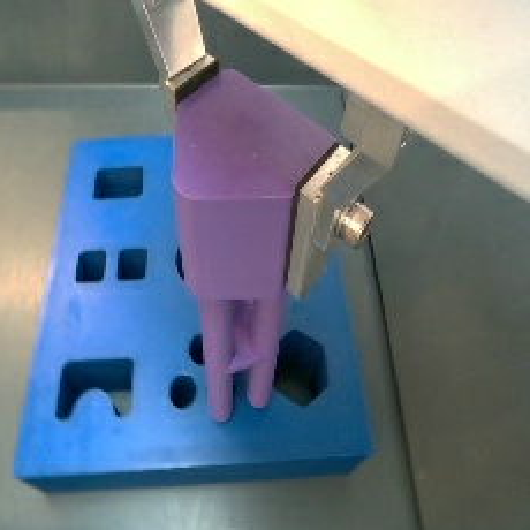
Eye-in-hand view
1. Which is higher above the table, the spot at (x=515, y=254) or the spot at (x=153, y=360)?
the spot at (x=515, y=254)
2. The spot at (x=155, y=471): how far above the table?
4.4 centimeters
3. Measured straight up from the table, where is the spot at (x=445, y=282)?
4.8 centimeters
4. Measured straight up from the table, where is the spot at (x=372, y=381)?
0.0 centimeters
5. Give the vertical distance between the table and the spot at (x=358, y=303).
0.0 centimeters
